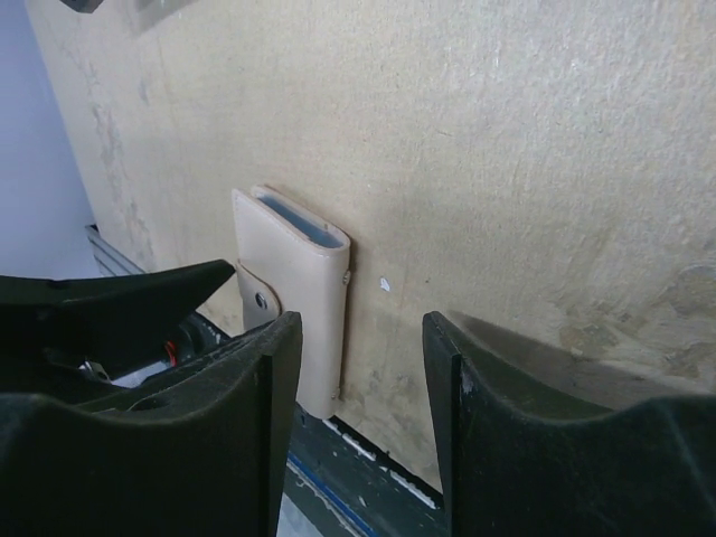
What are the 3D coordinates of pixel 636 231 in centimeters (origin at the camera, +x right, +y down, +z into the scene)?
(6.4, -1.0, 10.3)

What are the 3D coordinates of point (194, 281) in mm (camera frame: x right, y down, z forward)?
(-87, 4, 224)

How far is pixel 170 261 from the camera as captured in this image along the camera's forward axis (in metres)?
0.398

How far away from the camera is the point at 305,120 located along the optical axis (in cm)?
18.4

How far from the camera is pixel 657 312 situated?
10.5cm

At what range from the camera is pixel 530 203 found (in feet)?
0.396

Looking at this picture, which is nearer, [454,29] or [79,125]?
[454,29]

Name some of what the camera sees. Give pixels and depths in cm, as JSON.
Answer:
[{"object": "card holder", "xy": [297, 297], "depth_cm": 20.1}]

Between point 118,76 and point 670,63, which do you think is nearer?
point 670,63

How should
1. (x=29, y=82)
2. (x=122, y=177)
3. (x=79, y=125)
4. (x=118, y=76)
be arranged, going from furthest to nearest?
(x=29, y=82) > (x=79, y=125) > (x=122, y=177) > (x=118, y=76)

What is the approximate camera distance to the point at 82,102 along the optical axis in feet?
1.493

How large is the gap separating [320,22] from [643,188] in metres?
0.123

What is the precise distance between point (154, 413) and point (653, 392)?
0.116 metres

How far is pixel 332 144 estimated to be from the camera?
175 mm

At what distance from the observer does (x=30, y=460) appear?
3.4cm

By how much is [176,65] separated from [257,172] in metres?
0.096

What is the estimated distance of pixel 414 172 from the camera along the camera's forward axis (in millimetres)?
148

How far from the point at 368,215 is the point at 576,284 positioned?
0.271ft
